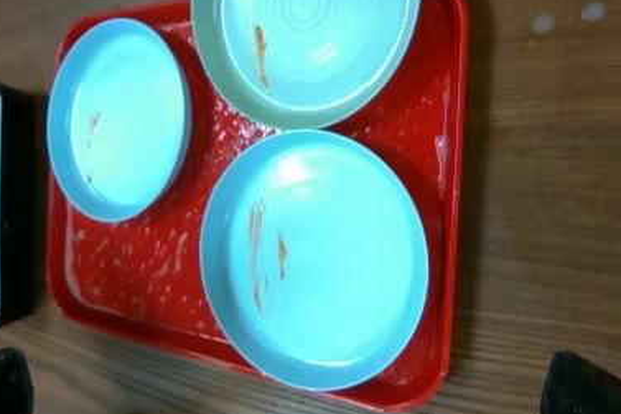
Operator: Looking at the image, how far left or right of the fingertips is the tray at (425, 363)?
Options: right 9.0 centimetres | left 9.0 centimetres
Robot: right 9.0 centimetres
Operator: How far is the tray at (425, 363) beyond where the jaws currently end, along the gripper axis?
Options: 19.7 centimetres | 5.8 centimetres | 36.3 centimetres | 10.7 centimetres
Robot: 19.7 centimetres
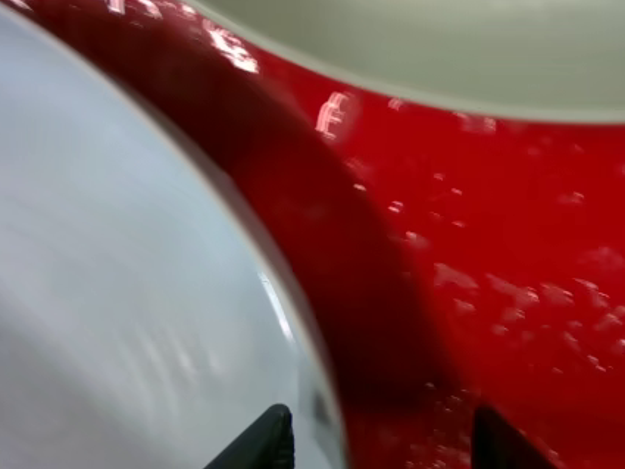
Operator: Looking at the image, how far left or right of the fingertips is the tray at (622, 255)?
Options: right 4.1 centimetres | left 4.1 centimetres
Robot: right 4.1 centimetres
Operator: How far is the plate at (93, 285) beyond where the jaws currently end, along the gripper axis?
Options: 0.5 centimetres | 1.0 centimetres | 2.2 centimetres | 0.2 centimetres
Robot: 2.2 centimetres
